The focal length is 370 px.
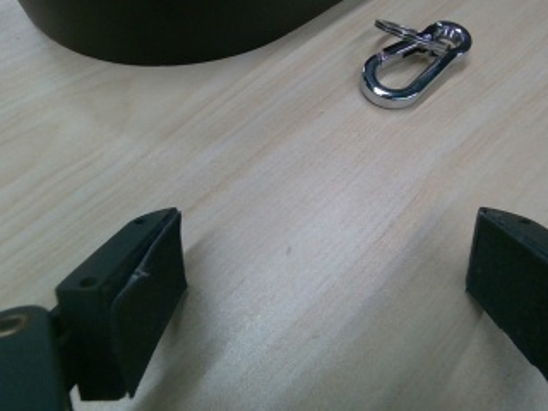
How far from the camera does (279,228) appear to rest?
0.364 feet

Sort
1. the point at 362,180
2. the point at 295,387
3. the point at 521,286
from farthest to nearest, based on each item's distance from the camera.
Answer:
1. the point at 362,180
2. the point at 295,387
3. the point at 521,286

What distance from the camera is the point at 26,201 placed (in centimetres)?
11.8

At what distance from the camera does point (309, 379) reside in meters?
0.091

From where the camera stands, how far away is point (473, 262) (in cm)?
8.6

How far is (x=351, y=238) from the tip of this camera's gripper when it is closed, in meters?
0.010

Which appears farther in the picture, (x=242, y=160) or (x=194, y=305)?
(x=242, y=160)

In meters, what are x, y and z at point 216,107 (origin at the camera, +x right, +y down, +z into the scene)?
(-0.021, -0.035, 0.135)

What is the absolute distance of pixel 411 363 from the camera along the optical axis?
0.092 m

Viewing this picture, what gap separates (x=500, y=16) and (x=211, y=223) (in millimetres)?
152

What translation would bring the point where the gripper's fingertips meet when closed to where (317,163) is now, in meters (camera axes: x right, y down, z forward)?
(0.000, -0.021, 0.009)

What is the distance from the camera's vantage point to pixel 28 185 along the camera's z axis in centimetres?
12.1

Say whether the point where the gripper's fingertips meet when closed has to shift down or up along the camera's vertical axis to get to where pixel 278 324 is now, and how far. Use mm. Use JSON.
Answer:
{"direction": "down", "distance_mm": 24}

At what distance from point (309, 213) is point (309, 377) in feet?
0.150

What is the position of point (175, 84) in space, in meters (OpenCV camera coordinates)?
(-0.037, -0.045, 0.141)

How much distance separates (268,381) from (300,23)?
136mm

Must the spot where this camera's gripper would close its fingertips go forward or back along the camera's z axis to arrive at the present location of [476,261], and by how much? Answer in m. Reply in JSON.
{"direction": "back", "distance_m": 0.029}

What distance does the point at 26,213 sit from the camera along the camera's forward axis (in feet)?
0.381

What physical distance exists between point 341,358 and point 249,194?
54 mm

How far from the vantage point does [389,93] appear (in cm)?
13.0

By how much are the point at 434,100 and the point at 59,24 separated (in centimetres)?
14.1

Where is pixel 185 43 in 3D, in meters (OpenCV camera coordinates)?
(-0.032, -0.060, 0.138)

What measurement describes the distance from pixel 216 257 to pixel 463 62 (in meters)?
0.121

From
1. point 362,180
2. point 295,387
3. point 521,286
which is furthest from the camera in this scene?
point 362,180

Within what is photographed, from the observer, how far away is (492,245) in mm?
78
